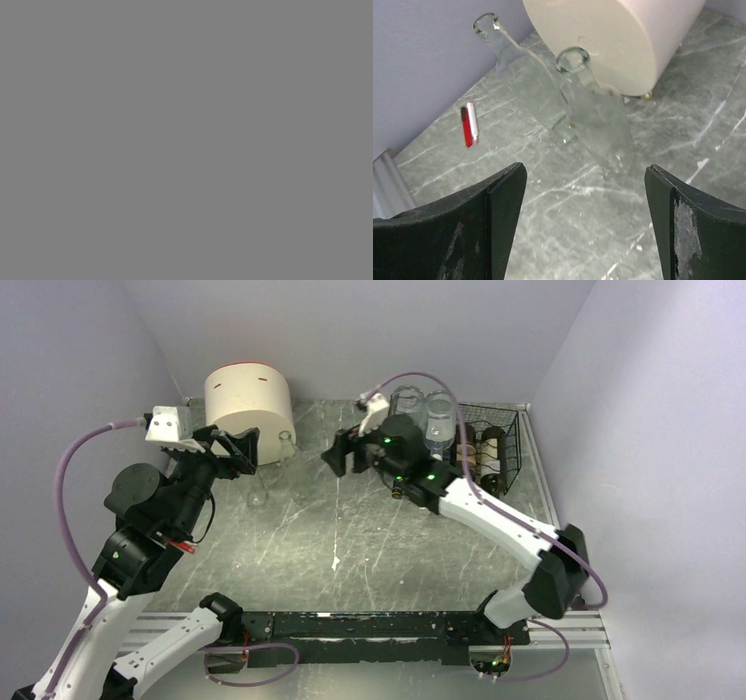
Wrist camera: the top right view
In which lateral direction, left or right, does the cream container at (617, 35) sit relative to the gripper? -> right
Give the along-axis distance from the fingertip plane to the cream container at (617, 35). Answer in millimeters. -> 226 millimeters
